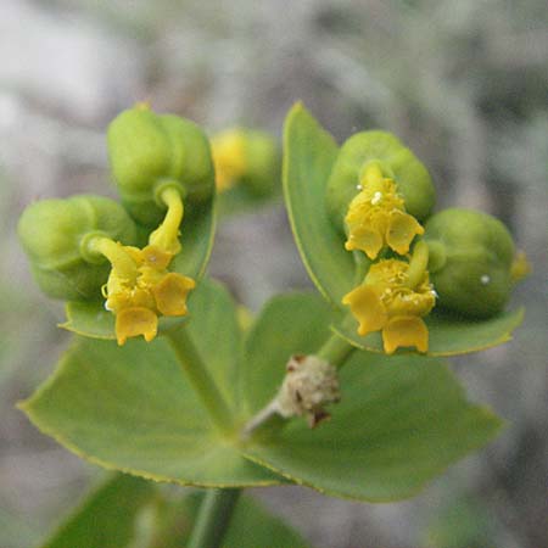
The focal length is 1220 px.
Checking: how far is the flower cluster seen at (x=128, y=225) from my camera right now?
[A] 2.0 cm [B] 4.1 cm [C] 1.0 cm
B

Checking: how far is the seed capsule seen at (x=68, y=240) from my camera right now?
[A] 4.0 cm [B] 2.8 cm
A

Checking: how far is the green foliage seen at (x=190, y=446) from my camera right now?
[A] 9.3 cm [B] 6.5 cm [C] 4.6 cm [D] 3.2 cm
C

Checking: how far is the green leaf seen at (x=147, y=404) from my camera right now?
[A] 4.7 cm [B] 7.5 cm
A

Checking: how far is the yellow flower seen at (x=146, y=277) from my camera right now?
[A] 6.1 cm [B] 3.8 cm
B

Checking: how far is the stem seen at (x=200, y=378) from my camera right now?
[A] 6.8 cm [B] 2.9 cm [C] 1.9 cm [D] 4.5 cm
D

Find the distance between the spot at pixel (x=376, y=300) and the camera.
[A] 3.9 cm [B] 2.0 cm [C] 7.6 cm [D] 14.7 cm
A

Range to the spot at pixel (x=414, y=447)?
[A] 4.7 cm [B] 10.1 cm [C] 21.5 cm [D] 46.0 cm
A

